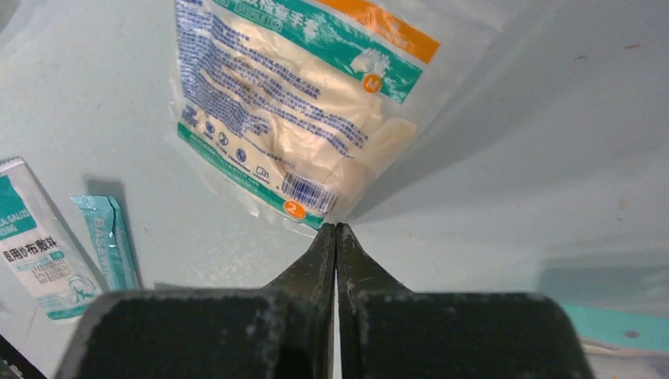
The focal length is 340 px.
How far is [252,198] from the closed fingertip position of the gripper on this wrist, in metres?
0.043

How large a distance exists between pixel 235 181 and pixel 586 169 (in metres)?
0.138

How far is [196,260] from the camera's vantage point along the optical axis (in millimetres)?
180

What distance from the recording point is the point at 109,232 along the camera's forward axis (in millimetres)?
179

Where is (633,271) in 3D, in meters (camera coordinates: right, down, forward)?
(0.122, 0.033, 0.138)

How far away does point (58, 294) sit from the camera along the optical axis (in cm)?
20.7

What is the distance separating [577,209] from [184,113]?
0.533ft

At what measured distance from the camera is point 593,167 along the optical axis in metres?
0.127

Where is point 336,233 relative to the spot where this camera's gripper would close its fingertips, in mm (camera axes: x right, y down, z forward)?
(0, -1, -20)

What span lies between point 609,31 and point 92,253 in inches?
10.29

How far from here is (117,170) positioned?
16.9 cm

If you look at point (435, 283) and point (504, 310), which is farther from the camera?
point (435, 283)

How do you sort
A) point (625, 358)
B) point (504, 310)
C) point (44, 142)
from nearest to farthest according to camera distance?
point (504, 310), point (625, 358), point (44, 142)

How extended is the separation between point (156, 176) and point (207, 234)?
0.123ft

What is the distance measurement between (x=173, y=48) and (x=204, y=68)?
3.0 centimetres

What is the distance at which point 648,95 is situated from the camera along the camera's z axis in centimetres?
11.6

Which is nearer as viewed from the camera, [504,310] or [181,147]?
[504,310]

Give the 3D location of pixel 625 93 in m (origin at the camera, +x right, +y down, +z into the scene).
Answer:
(0.100, -0.034, 0.117)

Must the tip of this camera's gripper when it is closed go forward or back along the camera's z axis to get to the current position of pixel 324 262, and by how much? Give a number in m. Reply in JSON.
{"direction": "back", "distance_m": 0.052}

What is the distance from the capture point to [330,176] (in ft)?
0.410

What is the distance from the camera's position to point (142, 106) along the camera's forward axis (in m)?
0.154

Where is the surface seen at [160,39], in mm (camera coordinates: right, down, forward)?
(-74, -64, 141)

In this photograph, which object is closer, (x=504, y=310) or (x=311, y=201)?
(x=504, y=310)

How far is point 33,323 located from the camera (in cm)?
22.8

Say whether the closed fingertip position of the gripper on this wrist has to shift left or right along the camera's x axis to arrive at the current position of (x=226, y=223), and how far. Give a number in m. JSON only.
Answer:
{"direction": "left", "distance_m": 0.054}

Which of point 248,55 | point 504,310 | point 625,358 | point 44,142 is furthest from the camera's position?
point 44,142
